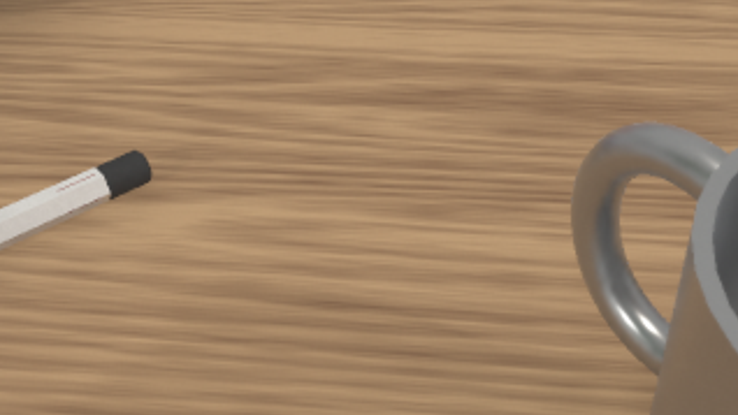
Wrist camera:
Distance from the surface at <319, 413> to the surface at <293, 59>? Round it.
Answer: 6 inches
Tell me the distance between the camera and the surface at <349, 335>. Round it.
Answer: 11 inches
Along the camera's optical axis, how much farther is the surface at <293, 59> than the surface at <319, 413>? Round it.
Answer: 4 inches
How far into the scene is the surface at <175, 177>, counting from the camera? Round it.
Answer: 13 inches
Tell me if the surface at <161, 70> is nearer to the camera than 5.7 inches. (Y/N)
Answer: N
